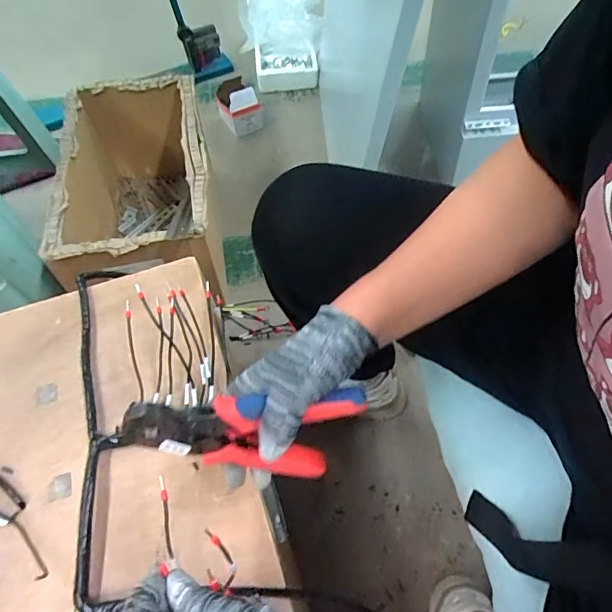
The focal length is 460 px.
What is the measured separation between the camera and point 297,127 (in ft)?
4.34

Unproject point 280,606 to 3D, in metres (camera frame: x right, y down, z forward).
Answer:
(-0.021, 0.251, 0.387)

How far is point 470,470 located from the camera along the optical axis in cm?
48.6

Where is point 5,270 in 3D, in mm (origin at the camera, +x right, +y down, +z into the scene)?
(-492, -58, 758)

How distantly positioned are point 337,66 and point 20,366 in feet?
3.83

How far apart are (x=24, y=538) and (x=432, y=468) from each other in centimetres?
54.9

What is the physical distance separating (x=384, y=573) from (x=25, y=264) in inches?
29.09

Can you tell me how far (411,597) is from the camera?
0.64 metres

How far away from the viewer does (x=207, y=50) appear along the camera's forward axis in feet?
4.44

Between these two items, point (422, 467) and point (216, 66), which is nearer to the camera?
point (422, 467)

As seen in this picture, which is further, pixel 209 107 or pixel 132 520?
pixel 209 107

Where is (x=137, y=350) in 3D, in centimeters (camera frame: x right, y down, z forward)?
(-19.4, 5.1, 53.4)

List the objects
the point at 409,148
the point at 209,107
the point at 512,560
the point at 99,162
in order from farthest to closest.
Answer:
the point at 209,107 → the point at 409,148 → the point at 99,162 → the point at 512,560

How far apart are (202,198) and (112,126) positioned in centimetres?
41.8

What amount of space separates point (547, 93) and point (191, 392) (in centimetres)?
41.2

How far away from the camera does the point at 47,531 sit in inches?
17.16

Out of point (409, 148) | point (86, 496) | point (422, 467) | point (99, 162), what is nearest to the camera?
point (86, 496)

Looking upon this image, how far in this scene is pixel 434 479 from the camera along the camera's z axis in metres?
0.72

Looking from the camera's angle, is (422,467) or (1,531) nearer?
(1,531)

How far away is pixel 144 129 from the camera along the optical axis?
1043 mm

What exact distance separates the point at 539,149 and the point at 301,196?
21.1 centimetres

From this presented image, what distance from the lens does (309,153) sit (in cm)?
135.9

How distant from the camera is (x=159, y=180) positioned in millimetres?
1086
